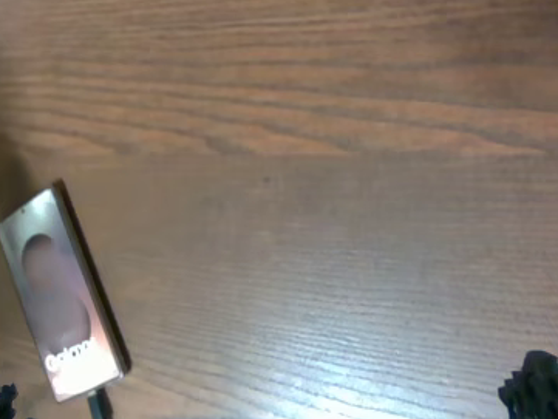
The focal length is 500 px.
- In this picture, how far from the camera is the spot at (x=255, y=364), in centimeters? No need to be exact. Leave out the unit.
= 34
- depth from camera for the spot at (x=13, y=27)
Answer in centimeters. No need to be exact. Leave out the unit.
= 43
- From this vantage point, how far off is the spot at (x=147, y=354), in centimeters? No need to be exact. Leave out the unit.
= 37
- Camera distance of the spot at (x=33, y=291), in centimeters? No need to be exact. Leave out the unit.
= 40
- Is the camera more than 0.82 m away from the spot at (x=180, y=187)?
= no
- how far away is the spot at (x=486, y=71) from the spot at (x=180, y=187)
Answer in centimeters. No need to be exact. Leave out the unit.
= 21
